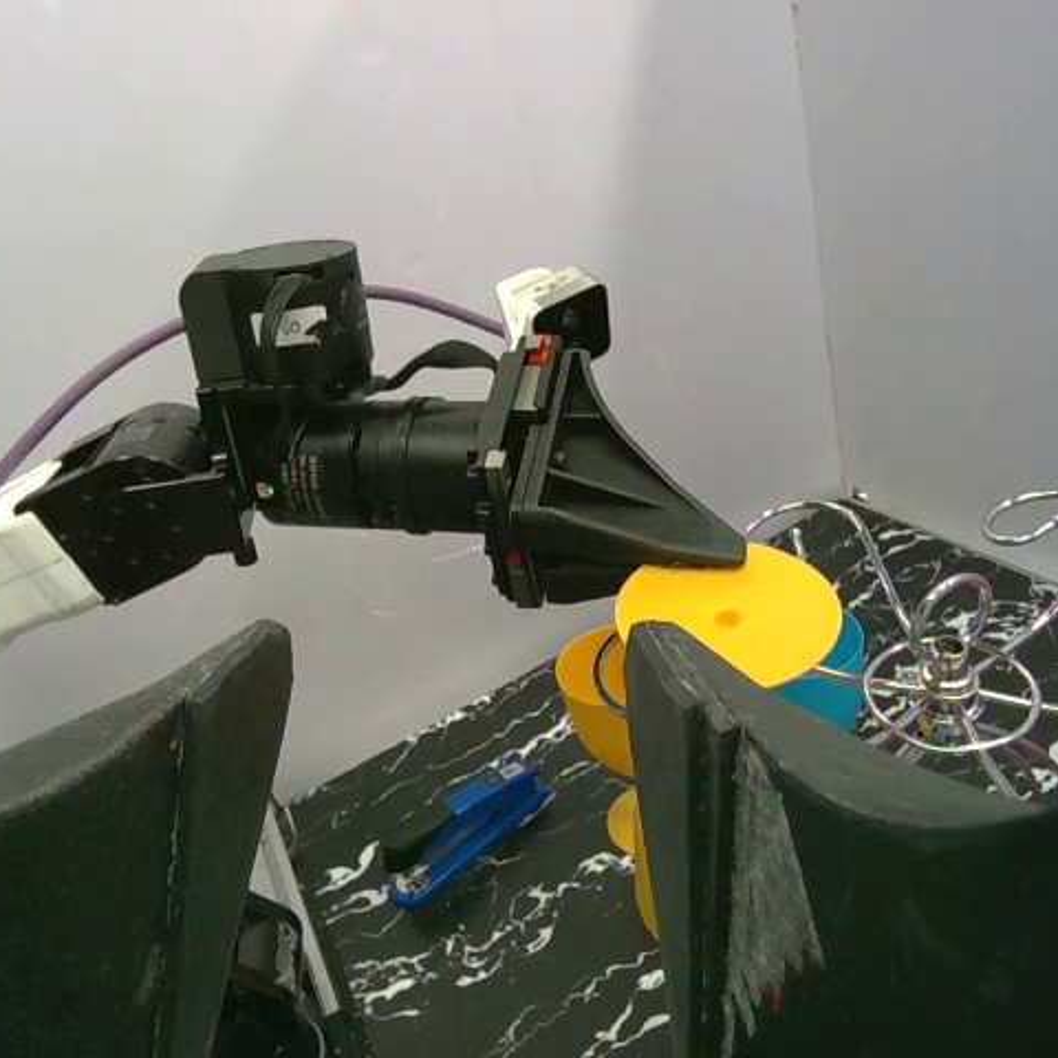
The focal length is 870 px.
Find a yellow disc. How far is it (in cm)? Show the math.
Location: (763, 616)
Edge pixels: (636, 571), (834, 639)
Size in pixels = √((834 - 636)² + (639 - 571)²) = 209 px
True size ≈ 7.2 cm
Distance from the camera = focal length × true size / size in pixels = 870 × 7.2 / 209 = 30.0 cm
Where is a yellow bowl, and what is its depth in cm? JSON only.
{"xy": [602, 728], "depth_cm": 59.2}
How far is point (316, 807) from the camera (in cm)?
81.0
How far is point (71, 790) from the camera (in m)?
0.07
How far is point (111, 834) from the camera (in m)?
0.08
